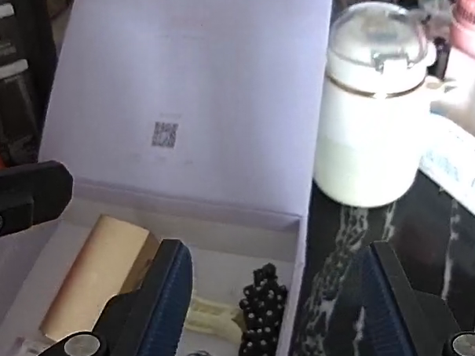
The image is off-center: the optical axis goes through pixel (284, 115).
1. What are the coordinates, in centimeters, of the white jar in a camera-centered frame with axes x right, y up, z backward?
[7.1, 2.0, -34.2]
